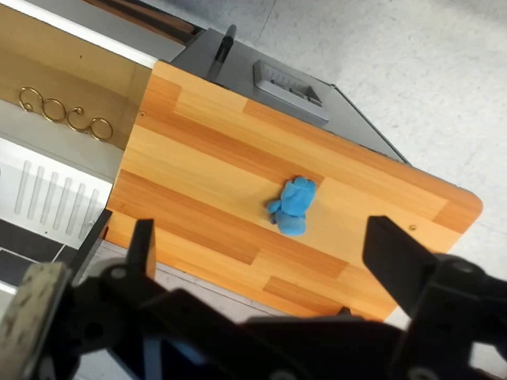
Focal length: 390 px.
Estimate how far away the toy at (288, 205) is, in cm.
44.4
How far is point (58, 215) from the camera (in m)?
0.518
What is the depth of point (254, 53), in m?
0.808
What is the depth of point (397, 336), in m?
0.088
